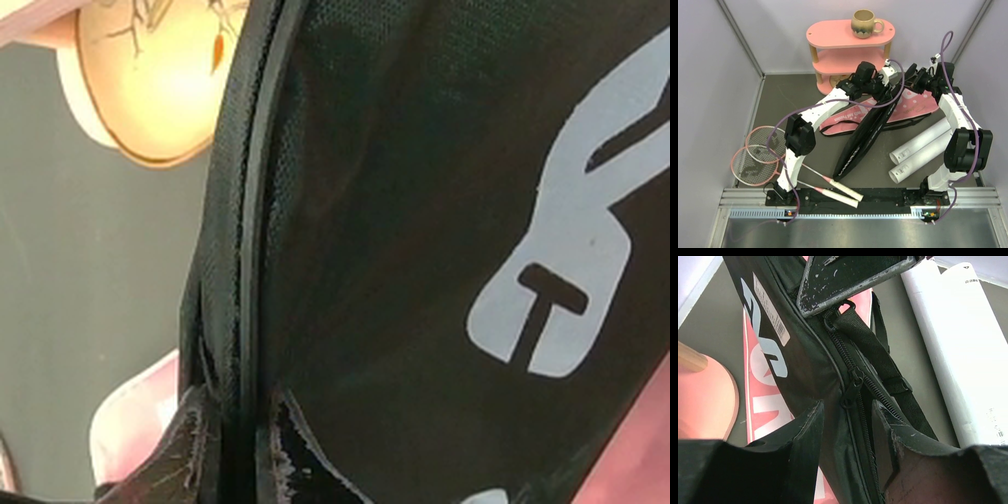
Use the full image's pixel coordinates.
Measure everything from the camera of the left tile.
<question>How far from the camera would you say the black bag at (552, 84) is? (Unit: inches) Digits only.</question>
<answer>7.1</answer>
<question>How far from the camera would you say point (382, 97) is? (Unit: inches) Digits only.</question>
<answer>5.7</answer>
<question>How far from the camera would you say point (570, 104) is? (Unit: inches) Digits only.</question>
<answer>7.3</answer>
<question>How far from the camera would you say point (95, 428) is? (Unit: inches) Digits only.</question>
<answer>22.0</answer>
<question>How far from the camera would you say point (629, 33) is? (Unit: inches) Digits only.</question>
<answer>7.4</answer>
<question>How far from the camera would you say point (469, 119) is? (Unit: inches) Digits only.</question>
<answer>6.6</answer>
